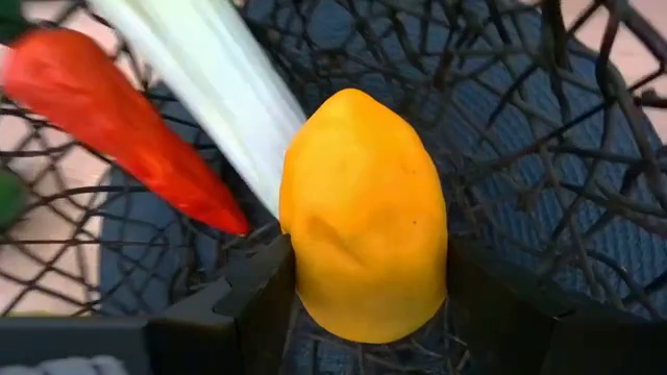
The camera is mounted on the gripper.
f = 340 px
Relative to the camera, is the spot at (162, 355) nearer than the yellow lemon at (365, 209)?
Answer: Yes.
Guess how far the spot at (127, 116) is from the lens.
Answer: 155mm.
Let me know the depth of the spot at (202, 252).
Answer: 235mm.
nearer the camera? the spot at (352, 175) or the spot at (221, 160)
Answer: The spot at (352, 175).
Estimate the camera's range to the spot at (112, 134).
Answer: 156mm.
Please give distance of the yellow lemon at (365, 209) from the spot at (162, 355).
Answer: 58mm.
